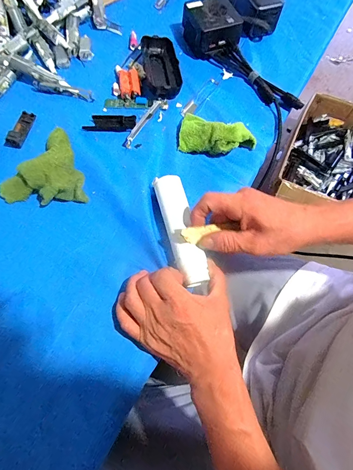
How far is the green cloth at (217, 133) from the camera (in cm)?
38.4
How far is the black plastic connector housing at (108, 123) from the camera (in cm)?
40.1
